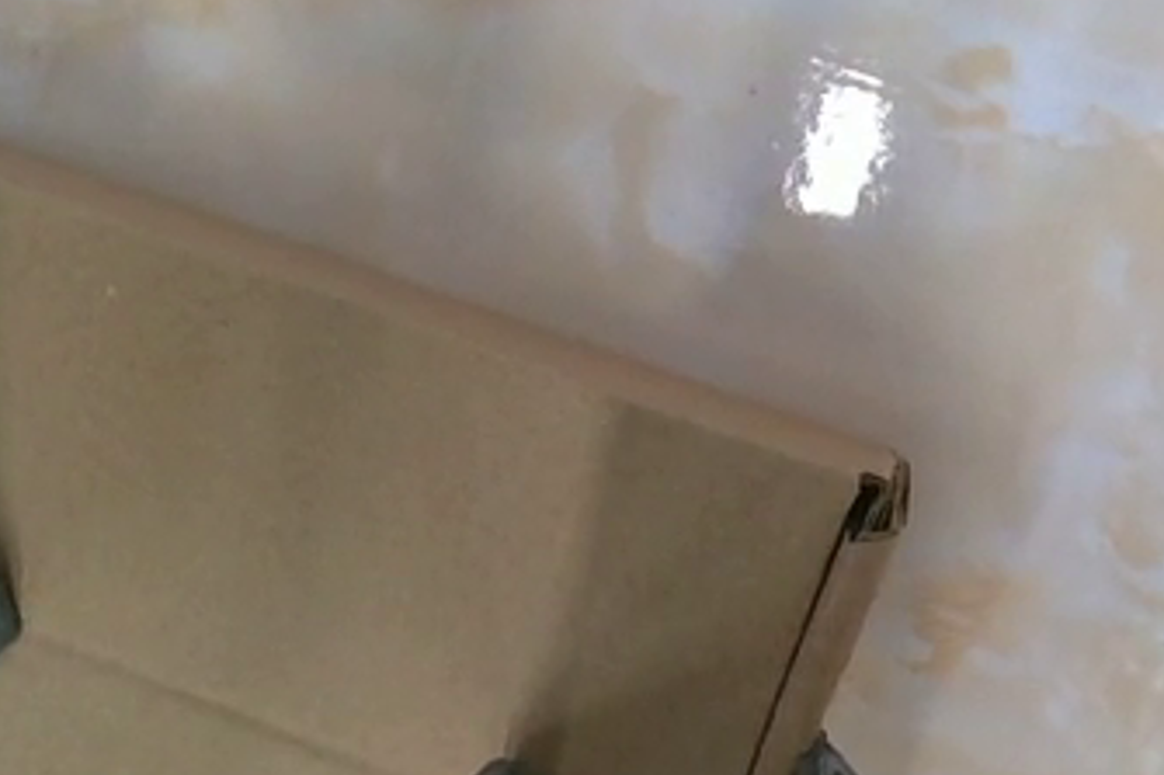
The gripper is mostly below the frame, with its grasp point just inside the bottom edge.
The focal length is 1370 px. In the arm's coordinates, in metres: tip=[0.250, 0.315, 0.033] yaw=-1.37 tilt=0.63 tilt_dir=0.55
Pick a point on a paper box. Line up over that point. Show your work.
Paper box: at (338, 533)
Spot straight below the gripper: (657, 773)
Offset right in the picture ≈ -0.033 m
Offset up in the picture ≈ 0.026 m
Picture right, in the arm's axes = (cos(yaw), sin(yaw)) = (cos(-1.37), sin(-1.37)) = (0.199, -0.980)
Picture up, in the arm's axes = (-sin(yaw), cos(yaw)) = (0.980, 0.199)
Move = offset right × picture right + offset up × picture up = -0.033 × (0.199, -0.980) + 0.026 × (0.980, 0.199) = (0.019, 0.038) m
Target = tip + move = (0.250, 0.315) + (0.019, 0.038) = (0.269, 0.353) m
Distance to move = √(0.019² + 0.038²) = 0.042 m
Lined up before moving (within 0.02 m)? 0.042 ≥ 0.02, so no
